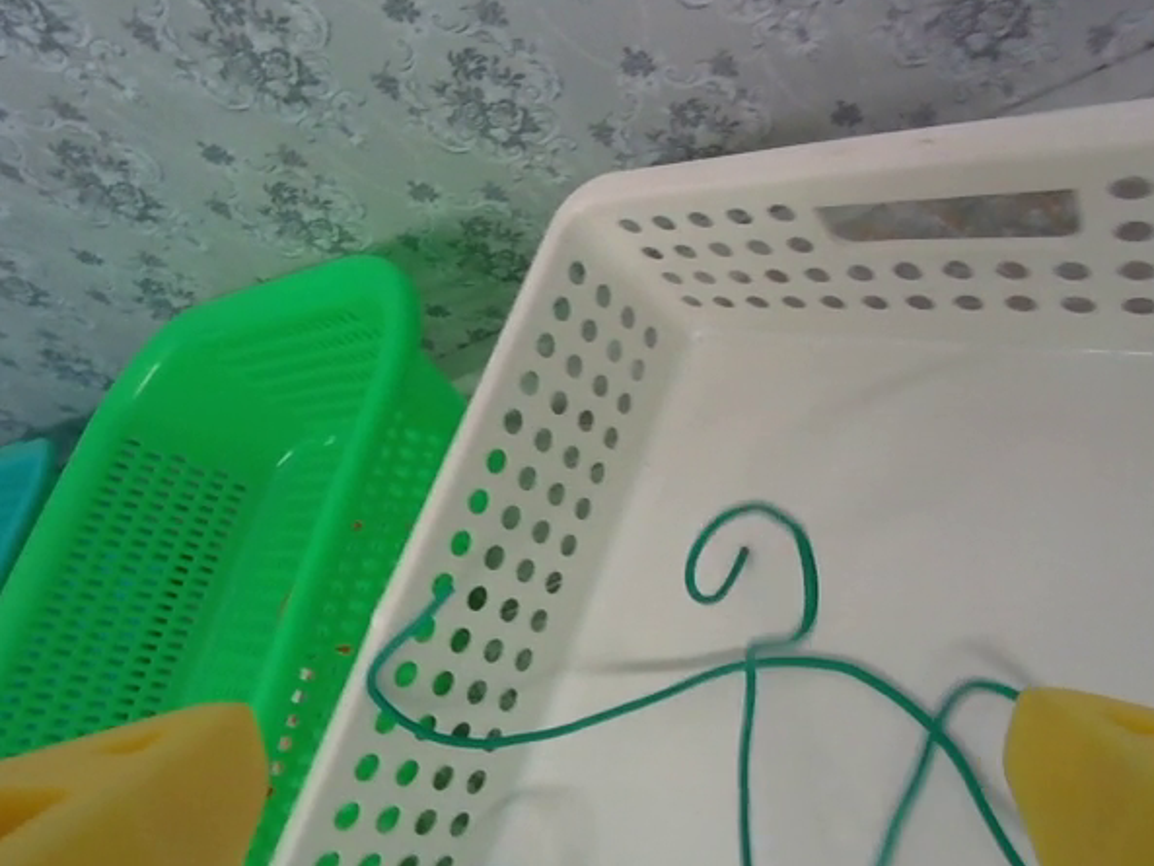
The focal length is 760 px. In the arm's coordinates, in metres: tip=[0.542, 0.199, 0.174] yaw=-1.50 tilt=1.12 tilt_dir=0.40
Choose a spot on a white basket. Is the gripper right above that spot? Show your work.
White basket: at (997, 427)
Spot straight below the gripper: (955, 831)
Error right in the image ≈ 0.040 m
Error up in the image ≈ 0.106 m
Image right, in the arm's axes = (cos(yaw), sin(yaw)) = (cos(-1.50), sin(-1.50)) = (0.071, -0.997)
Image up, in the arm's axes = (-sin(yaw), cos(yaw)) = (0.997, 0.071)
Move = error right × image right + error up × image up = 0.040 × (0.071, -0.997) + 0.106 × (0.997, 0.071) = (0.109, -0.032) m
Goal = tip + move = (0.542, 0.199) + (0.109, -0.032) = (0.651, 0.167) m
Length of the move = √(0.109² + (-0.032)²) = 0.114 m
Lined up (within 0.02 m)? 0.114 ≥ 0.02, so no
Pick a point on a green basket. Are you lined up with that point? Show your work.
Green basket: at (218, 538)
Spot straight below the gripper: (955, 831)
Error right in the image ≈ -0.365 m
Error up in the image ≈ 0.178 m
Image right, in the arm's axes = (cos(yaw), sin(yaw)) = (cos(-1.50), sin(-1.50)) = (0.071, -0.997)
Image up, in the arm's axes = (-sin(yaw), cos(yaw)) = (0.997, 0.071)
Move = error right × image right + error up × image up = -0.365 × (0.071, -0.997) + 0.178 × (0.997, 0.071) = (0.152, 0.377) m
Goal = tip + move = (0.542, 0.199) + (0.152, 0.377) = (0.694, 0.576) m
Length of the move = √(0.152² + 0.377²) = 0.406 m
Lined up (within 0.02 m)? 0.406 ≥ 0.02, so no
